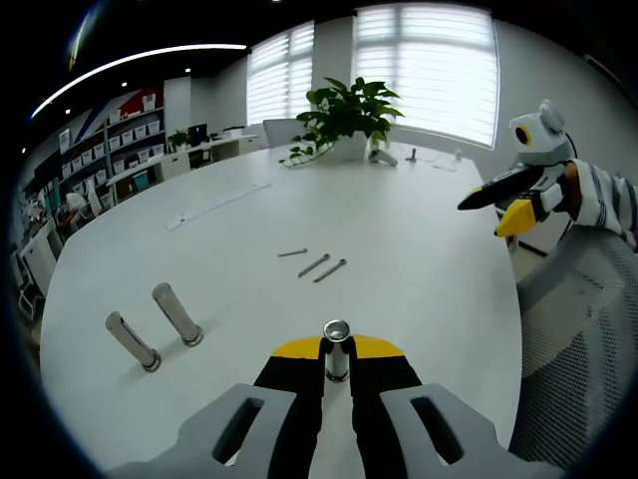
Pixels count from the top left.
### Depth estimate for the short upright metal pin at (335, 346), please.
Options: 39 cm | 20 cm | 10 cm
10 cm

### If I'm looking through this camera, how far away is the surface at (230, 150)?
Options: 145 cm | 281 cm
281 cm

### The surface at (379, 76) or the surface at (448, 308), which one's closer?
Options: the surface at (379, 76) | the surface at (448, 308)
the surface at (448, 308)

### Looking at this photo, what's the depth of the surface at (182, 169)?
Options: 885 cm | 205 cm | 426 cm | 1838 cm
205 cm

### Does the surface at (474, 376) lie beyond 26 cm of the camera?
Options: No | Yes
No

